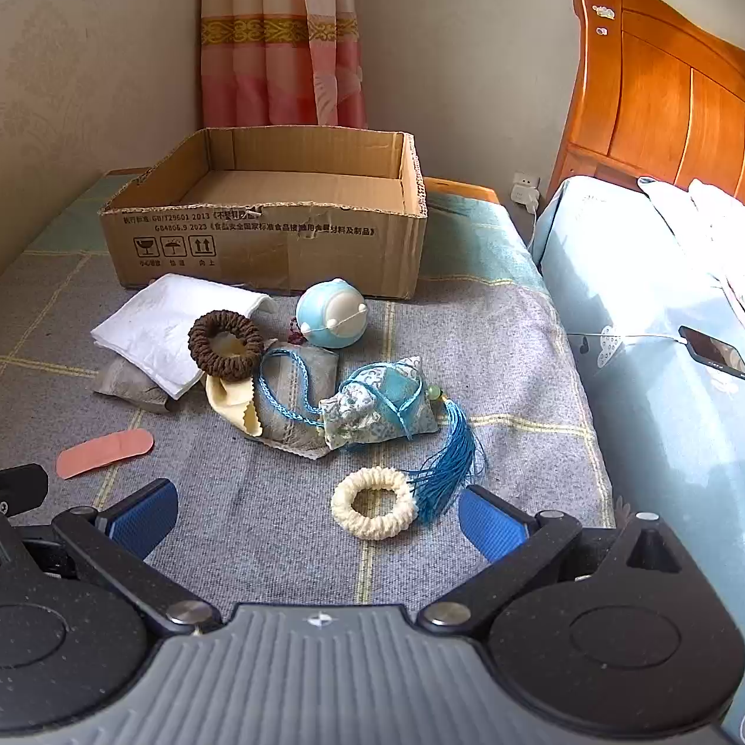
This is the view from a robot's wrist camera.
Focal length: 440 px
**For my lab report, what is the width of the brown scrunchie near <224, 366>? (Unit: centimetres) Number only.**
4.5

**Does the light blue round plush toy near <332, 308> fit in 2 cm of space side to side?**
Nope.

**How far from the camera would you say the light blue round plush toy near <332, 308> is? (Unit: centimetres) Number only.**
27.3

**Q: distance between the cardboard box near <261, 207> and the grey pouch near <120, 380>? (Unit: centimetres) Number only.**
15.0

